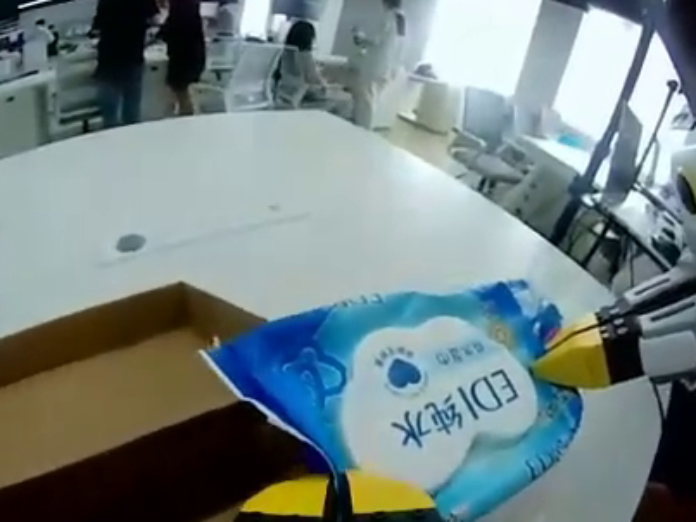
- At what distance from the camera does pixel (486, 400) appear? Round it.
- 15 centimetres
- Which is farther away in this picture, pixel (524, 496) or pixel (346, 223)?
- pixel (346, 223)
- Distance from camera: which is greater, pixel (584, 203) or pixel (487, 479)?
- pixel (584, 203)
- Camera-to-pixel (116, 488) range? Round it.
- 14 centimetres
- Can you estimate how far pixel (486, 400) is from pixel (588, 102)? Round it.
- 476 centimetres
